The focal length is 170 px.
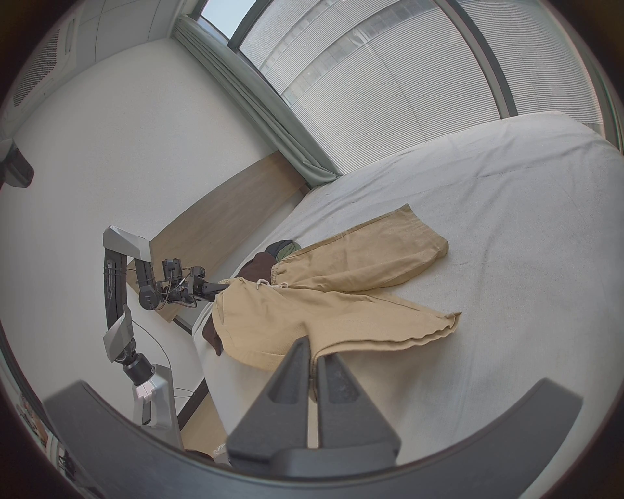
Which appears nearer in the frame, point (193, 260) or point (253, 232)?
point (193, 260)

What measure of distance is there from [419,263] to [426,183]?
1.199 feet

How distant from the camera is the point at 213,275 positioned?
3.087 feet

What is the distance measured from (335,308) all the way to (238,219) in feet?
3.28

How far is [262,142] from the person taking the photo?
1.30 meters

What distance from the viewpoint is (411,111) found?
2.538 feet

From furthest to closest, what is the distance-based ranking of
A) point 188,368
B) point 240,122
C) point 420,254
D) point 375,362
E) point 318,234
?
point 240,122, point 188,368, point 318,234, point 420,254, point 375,362

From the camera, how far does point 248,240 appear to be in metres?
1.13

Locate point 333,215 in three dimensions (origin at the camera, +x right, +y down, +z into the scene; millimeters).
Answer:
(97, -148, 711)

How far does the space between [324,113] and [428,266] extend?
1340 millimetres

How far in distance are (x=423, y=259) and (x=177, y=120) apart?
161.5cm

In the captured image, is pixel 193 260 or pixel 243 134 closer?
pixel 193 260

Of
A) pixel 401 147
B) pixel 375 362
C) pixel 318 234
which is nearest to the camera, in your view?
pixel 375 362

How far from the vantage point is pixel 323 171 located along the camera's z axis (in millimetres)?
1287

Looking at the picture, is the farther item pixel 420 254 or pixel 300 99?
pixel 300 99

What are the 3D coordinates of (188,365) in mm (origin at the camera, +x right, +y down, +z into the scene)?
(-767, 720, 772)

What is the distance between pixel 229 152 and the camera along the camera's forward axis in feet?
3.63

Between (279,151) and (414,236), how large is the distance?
4.317ft

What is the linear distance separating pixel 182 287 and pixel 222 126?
1309 millimetres

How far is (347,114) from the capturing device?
0.99m

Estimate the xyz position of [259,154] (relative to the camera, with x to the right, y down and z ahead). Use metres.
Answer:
(-0.434, -0.806, 1.274)

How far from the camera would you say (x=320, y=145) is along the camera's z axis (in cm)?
126.1

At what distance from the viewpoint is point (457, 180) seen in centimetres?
36.9
